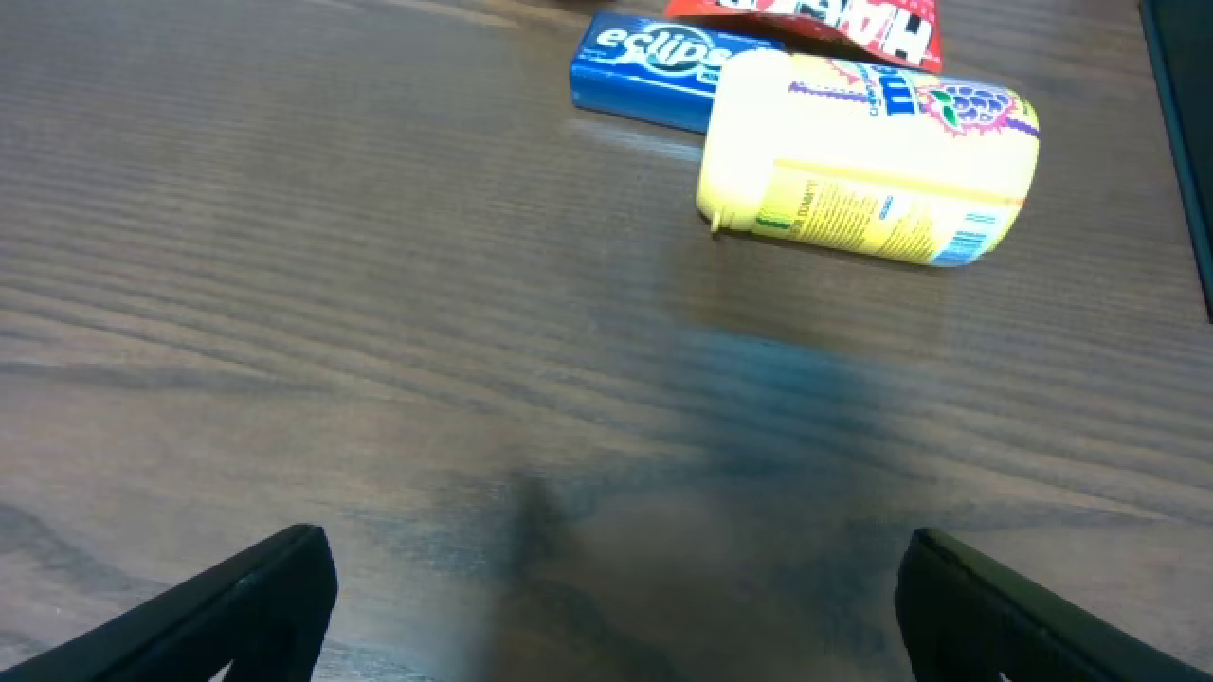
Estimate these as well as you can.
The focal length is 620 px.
check: width of the yellow bottle < 9 cm? Reply YES or NO.
YES.
From the image, estimate how long the yellow bottle really is. [centimeters]
Roughly 9.2 cm.
Check which of the red packet and the yellow bottle is farther from the camera.
The red packet.
